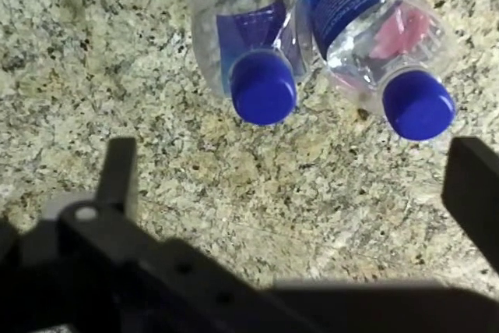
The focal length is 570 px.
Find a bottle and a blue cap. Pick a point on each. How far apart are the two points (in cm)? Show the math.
Bottle: pixel (384, 39), depth ≈ 29.7 cm
Blue cap: pixel (419, 105), depth ≈ 27.1 cm
Gap across the image ≈ 3.5 cm
Depth gap = 29.7 - 27.1 = 2.6 cm
Straight-line distance = √(gap across the image² + depth gap²) = √(3.5² + 2.6²) = 4.4 cm
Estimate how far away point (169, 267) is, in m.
0.092
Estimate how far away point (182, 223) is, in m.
0.543
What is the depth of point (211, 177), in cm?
53.2
